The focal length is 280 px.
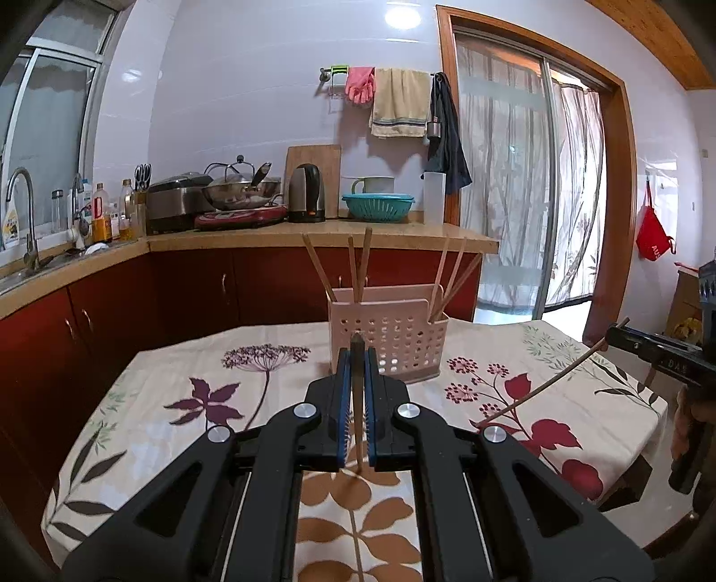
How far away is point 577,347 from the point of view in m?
0.48

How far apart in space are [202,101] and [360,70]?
861 millimetres

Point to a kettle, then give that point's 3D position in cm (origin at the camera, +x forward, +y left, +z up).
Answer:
(307, 193), at (94.9, 18.3, 34.7)

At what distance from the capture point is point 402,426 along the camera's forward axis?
0.229 feet

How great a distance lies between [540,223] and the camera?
140.3cm

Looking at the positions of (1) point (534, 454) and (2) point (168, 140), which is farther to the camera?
(2) point (168, 140)

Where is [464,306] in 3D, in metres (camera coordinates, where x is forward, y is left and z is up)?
(0.779, -0.318, -0.052)

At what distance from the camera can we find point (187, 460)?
4.8 cm

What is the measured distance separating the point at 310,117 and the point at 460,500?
1.38m

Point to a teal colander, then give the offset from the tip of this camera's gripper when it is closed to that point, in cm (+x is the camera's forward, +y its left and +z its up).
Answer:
(378, 206), offset (84.6, -7.7, 33.5)

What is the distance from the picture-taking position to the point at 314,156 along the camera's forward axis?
1.14 meters

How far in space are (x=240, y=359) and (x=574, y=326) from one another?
2242 mm

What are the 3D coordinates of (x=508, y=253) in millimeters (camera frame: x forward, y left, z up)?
(1489, -911, 215)

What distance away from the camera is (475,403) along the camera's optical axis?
0.36 metres

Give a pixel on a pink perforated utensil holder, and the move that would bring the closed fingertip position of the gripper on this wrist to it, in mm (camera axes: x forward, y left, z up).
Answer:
[394, 340], offset (255, -52, -39)

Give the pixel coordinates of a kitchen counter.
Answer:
(313, 233)

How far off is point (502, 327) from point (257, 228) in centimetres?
76.7

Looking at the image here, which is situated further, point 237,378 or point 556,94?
point 556,94

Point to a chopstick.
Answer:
[358, 403]

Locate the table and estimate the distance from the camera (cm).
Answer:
(179, 403), 32.7 cm

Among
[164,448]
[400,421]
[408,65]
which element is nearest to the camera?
[400,421]

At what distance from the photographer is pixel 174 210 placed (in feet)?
2.85

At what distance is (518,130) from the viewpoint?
1.26 metres
